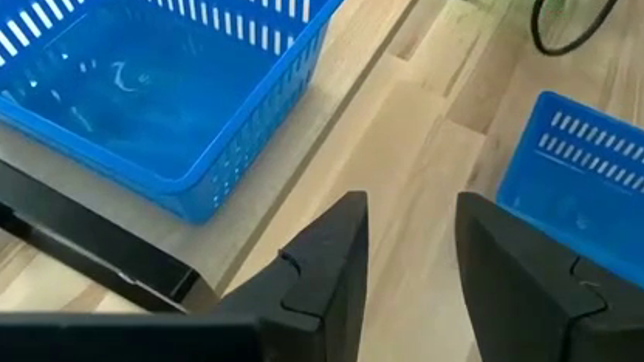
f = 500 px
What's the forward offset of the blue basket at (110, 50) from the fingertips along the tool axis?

0.152 m.

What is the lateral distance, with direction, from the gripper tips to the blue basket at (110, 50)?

Left 0.143 m.

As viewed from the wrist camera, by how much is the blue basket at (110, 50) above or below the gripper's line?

Up 0.008 m.

